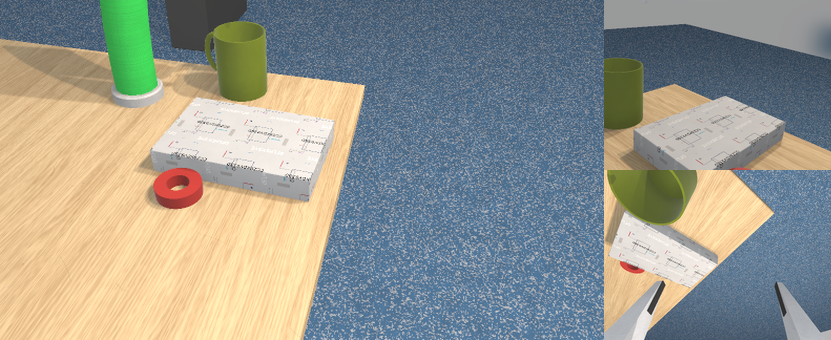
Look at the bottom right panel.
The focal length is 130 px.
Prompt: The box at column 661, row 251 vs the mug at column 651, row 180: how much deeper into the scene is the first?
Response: 7.9cm

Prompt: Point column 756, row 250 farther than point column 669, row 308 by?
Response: 73.2cm

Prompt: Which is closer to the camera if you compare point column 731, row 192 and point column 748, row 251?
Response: point column 731, row 192

